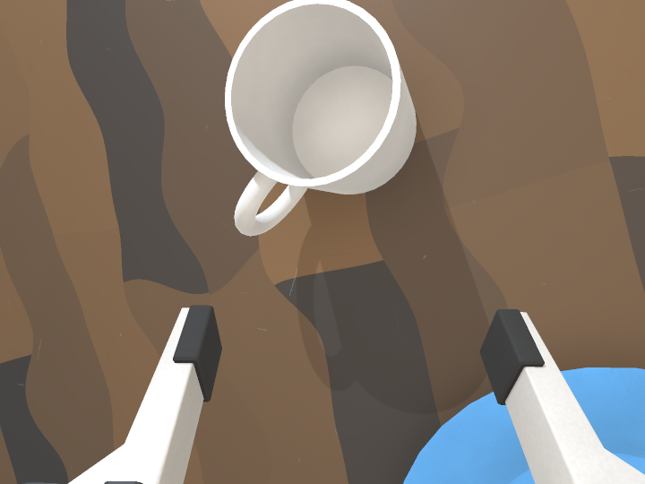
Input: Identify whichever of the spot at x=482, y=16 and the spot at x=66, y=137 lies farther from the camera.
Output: the spot at x=66, y=137
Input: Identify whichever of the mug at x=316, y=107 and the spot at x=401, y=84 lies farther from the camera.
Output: the mug at x=316, y=107
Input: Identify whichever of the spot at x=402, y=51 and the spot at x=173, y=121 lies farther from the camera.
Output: the spot at x=173, y=121
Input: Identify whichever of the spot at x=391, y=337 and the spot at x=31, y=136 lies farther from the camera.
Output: the spot at x=31, y=136
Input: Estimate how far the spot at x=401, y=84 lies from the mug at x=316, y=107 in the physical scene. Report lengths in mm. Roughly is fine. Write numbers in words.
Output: eighty-nine millimetres
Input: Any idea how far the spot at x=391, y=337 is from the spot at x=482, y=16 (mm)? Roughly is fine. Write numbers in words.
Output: one hundred seventy-nine millimetres
